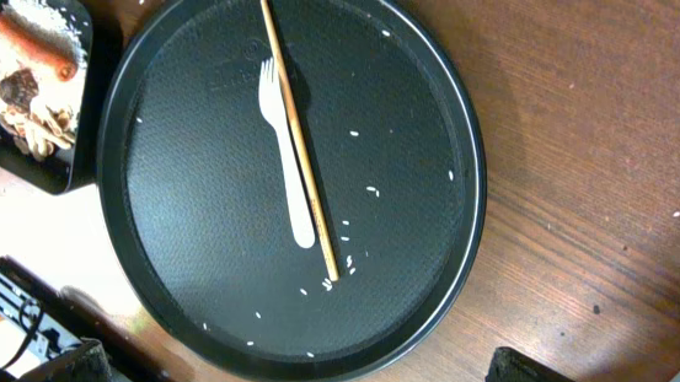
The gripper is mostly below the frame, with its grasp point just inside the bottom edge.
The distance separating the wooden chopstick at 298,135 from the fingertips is 260 millimetres.
